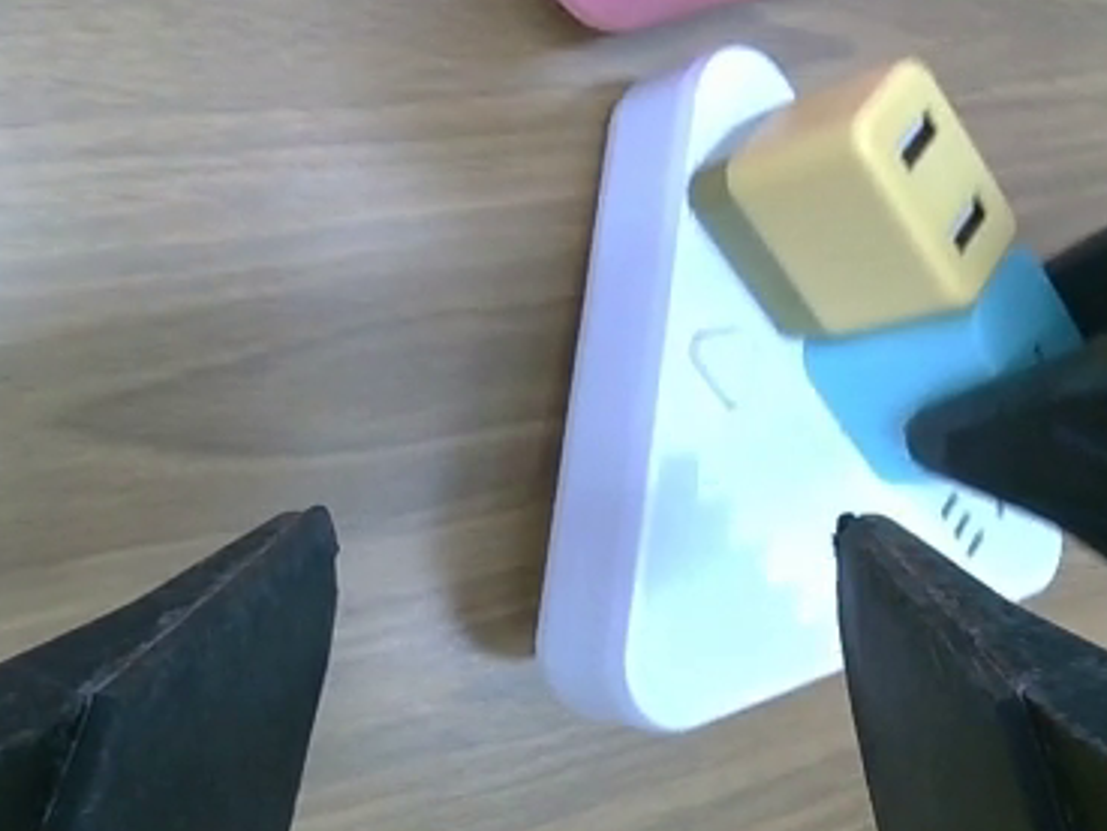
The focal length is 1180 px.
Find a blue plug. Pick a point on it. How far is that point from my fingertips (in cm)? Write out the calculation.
Where the fingertips would meet: pixel (584, 534), depth ≈ 14.9 cm
Blue plug: pixel (873, 380), depth ≈ 22.6 cm
Ahead = object depth - fingertip depth = 22.6 - 14.9 = 7.7 cm
Right of the fingertips ≈ 5.2 cm
Down from the fingertips ≈ -2.1 cm
Total distance = sqrt(ahead^2 + right^2 + down^2) = sqrt(7.7^2 + 5.2^2 + (-2.1)^2) = 9.5 cm
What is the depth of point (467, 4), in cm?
23.9
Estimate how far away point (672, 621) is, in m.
0.21
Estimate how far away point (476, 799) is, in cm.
25.2
